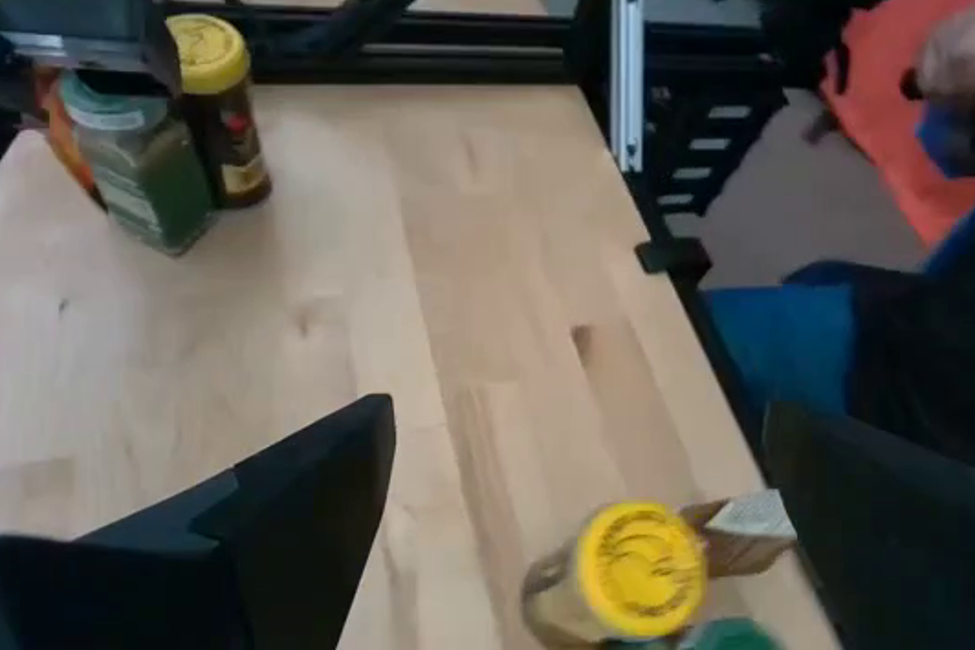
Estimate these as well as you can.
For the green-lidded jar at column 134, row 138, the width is 2.2 in.
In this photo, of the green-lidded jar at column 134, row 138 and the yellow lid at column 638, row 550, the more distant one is the green-lidded jar.
